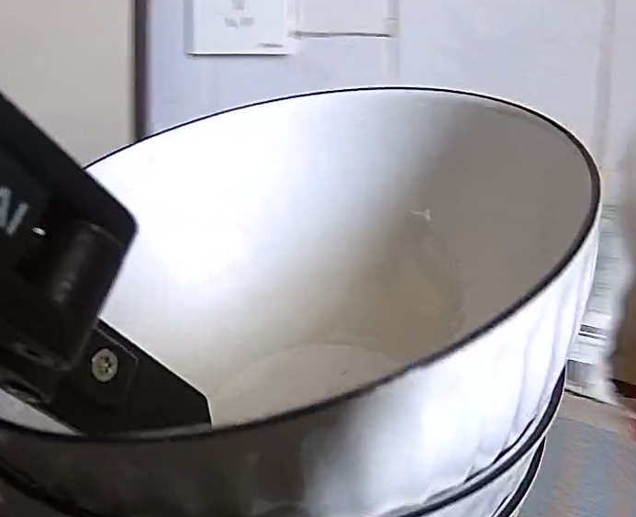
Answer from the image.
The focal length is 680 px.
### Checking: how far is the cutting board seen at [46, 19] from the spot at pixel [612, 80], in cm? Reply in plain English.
The distance from the cutting board seen at [46, 19] to the spot at pixel [612, 80] is 46.8 cm.

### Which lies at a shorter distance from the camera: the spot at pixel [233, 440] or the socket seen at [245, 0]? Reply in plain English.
The spot at pixel [233, 440] and the socket seen at [245, 0] differ in depth, and the closer of them is the spot at pixel [233, 440].

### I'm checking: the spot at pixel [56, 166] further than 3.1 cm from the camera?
yes

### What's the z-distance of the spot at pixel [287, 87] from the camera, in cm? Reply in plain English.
Seen from the camera, the spot at pixel [287, 87] lies at a depth of 52.3 cm.

